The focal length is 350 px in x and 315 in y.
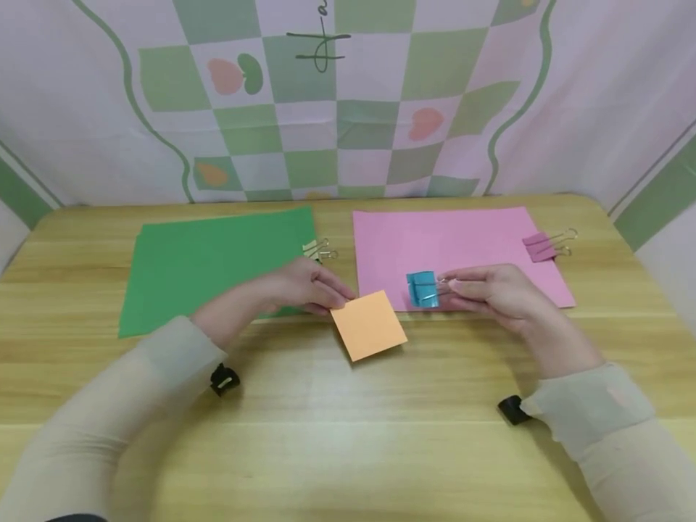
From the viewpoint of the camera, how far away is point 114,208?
0.619 m

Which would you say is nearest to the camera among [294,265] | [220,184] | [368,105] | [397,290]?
[294,265]

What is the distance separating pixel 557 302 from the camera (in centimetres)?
51.0

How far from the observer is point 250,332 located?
47.1cm

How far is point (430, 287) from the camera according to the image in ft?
1.469

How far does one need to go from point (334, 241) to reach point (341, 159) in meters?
0.148

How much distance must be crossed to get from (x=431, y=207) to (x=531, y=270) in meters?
0.194

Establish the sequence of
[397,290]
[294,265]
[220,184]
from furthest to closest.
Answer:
1. [220,184]
2. [397,290]
3. [294,265]

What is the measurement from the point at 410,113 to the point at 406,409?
42.2 centimetres

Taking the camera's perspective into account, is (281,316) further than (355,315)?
Yes

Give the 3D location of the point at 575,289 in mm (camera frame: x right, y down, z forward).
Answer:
(334, 46, 537)

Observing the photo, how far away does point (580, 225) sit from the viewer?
0.596 metres

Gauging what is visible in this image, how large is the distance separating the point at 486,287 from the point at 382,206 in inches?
10.71

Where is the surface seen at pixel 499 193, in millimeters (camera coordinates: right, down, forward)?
(272, -135, 648)

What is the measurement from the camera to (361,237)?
57.5cm

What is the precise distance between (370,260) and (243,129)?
288 mm

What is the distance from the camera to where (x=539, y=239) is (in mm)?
564

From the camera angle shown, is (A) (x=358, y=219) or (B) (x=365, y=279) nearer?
(B) (x=365, y=279)

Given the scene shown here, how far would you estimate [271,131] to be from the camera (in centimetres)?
50.3

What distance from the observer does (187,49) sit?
15.17 inches

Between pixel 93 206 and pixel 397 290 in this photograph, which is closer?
pixel 397 290

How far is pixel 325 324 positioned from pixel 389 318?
0.314 ft

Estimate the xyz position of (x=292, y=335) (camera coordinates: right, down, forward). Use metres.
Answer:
(-0.076, 0.113, 0.470)
